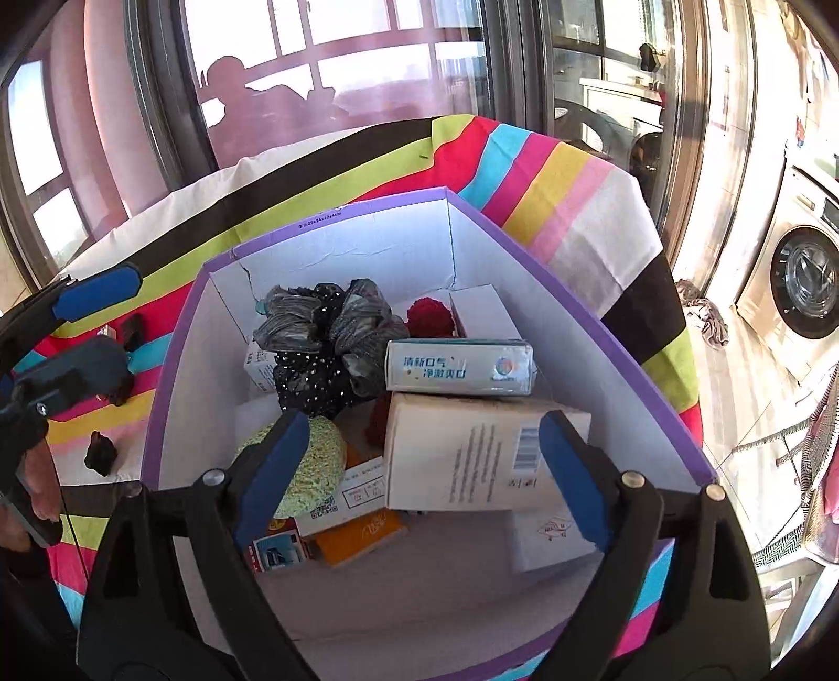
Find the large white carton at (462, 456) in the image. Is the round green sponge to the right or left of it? left
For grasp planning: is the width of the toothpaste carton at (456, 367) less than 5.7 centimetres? yes
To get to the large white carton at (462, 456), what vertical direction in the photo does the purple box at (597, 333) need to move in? down
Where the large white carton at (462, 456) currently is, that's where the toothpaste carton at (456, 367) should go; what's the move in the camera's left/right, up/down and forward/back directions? right: 0.2 centimetres; down: 3.9 centimetres; back: 1.5 centimetres
